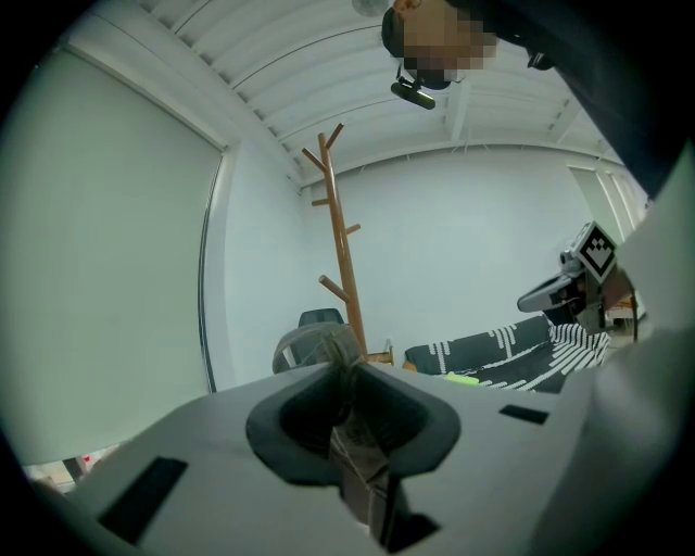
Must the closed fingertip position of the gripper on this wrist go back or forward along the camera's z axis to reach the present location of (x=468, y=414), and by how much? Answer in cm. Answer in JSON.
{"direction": "back", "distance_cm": 6.0}

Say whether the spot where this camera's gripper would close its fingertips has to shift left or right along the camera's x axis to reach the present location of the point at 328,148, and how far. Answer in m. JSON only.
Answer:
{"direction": "left", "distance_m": 0.074}

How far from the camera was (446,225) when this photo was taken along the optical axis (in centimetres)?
156.2

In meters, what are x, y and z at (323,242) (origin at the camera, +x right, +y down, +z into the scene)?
(-0.301, -0.447, 1.935)

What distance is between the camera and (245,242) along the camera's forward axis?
1040 millimetres

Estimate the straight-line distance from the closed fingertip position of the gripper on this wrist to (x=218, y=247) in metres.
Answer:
1.158

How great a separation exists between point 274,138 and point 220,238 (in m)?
1.412

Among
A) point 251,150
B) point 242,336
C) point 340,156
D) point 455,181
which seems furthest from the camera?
point 340,156

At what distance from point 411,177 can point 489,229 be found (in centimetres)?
109.1

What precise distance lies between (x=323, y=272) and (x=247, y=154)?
141.3cm

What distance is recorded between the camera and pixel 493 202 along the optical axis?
141.9 cm

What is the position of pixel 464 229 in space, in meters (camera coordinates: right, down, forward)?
(1.239, -0.536, 1.501)

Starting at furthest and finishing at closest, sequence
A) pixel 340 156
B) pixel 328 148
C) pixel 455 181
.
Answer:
pixel 340 156 > pixel 455 181 > pixel 328 148

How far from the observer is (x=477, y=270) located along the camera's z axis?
1.414 m

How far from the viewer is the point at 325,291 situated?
1.850 metres

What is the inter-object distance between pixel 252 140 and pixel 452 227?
87.35 inches

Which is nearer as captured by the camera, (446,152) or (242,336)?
(242,336)

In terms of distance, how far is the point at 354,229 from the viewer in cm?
47.9

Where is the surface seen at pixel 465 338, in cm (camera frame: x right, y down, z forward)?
(111.9, 56.0, 132.6)

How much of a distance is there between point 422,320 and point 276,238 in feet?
5.257

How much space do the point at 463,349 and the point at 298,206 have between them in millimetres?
2435

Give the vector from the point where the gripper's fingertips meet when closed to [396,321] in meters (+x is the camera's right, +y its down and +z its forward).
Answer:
(0.482, 0.372, 1.475)

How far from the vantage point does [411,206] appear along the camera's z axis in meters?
1.704

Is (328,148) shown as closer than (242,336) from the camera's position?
Yes

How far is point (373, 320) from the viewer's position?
165.5cm

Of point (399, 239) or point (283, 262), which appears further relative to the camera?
point (399, 239)

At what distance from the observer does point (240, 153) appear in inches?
40.30
